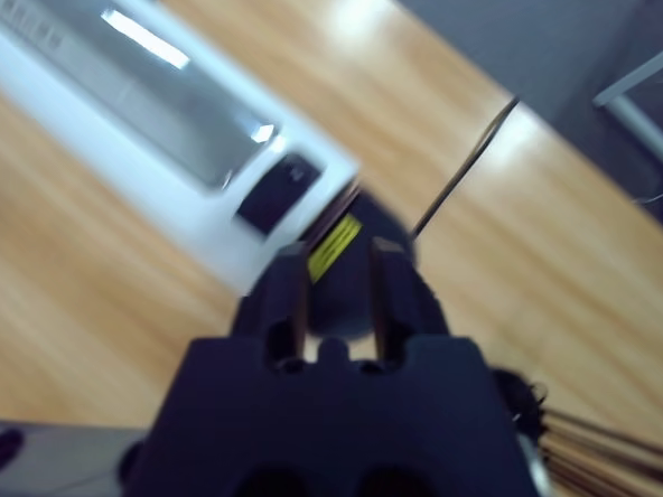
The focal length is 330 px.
Pixel <512, 112> lies at roughly 44.8 cm from the camera.
From the viewpoint of this photo, pixel <624, 387> is 40.1 cm away.
From where the picture was taken, pixel <12, 202> is about 34.0 cm away.
The distance between the lens and pixel <533, 225> is 42.3 cm.
In the depth comparison of pixel <645, 16> and pixel <391, 162>, the closer one is pixel <391, 162>.
